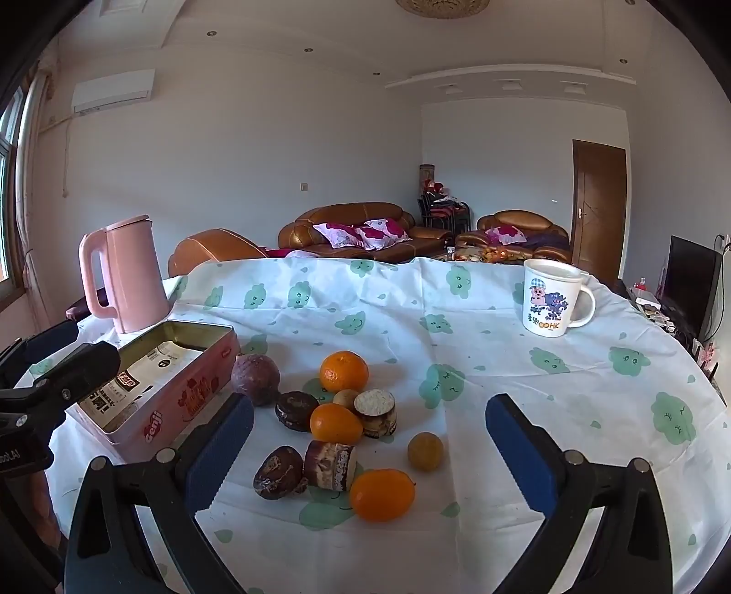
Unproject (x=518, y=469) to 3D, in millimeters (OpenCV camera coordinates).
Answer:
(48, 50, 71)

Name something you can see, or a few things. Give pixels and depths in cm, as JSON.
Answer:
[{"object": "cloud-print tablecloth", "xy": [502, 347], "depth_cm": 33.0}, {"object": "purple passion fruit", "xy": [254, 379], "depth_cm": 22.8}]

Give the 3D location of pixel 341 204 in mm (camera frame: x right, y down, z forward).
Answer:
(-324, -1286, 3084)

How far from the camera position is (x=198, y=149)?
1.847 meters

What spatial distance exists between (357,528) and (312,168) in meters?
3.325

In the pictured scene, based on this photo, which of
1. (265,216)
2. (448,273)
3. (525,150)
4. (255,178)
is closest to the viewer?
(448,273)

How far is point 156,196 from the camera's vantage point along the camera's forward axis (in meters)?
1.709

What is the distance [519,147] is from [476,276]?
4.246 meters

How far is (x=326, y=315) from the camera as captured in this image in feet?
1.451

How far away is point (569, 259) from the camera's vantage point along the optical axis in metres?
2.663

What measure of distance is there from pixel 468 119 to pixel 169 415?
501.6 centimetres

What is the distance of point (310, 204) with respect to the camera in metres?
2.969

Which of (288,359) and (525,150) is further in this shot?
(525,150)

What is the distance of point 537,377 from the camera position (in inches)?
10.46

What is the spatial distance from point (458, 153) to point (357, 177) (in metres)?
1.891

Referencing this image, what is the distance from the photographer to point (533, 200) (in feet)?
11.149

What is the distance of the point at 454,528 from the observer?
13.0 centimetres

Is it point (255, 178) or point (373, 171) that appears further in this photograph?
point (373, 171)
